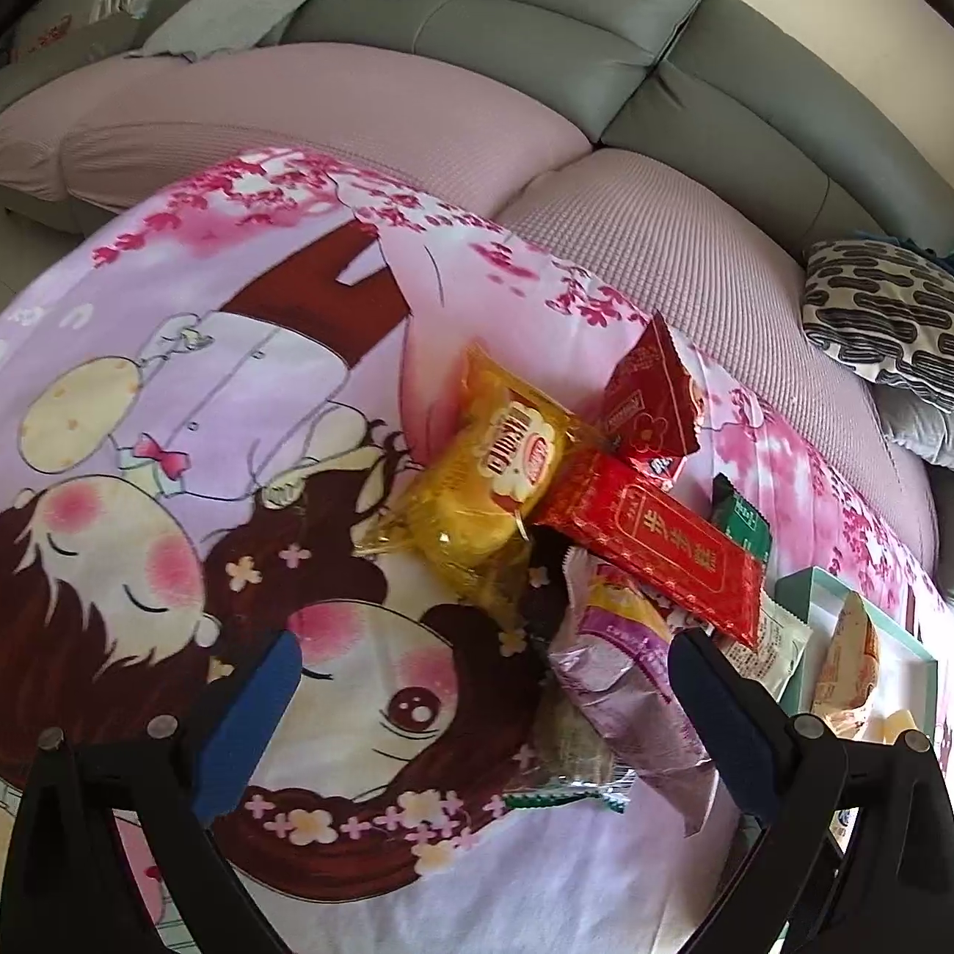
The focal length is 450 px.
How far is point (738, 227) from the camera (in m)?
0.504
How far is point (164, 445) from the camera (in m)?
0.148
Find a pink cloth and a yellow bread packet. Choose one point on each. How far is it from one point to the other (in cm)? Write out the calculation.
Pink cloth: at (628, 216), depth: about 37.4 cm
Yellow bread packet: at (465, 511), depth: about 14.8 cm
Difference in the image plane: about 33.5 cm
Depth difference = 37.4 - 14.8 = 22.6 cm
Total distance = sqrt(difference in the image plane^2 + depth difference^2) = sqrt(33.5^2 + 22.6^2) = 40.4 cm
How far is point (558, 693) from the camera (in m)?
0.159
